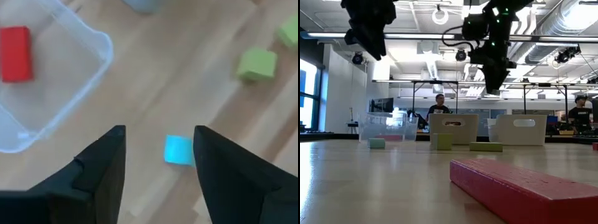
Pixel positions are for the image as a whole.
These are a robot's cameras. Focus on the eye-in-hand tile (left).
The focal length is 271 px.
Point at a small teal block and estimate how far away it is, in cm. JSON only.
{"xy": [179, 151], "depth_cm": 30.2}
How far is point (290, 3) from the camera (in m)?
0.353
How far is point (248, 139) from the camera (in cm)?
32.4
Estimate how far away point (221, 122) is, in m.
0.325
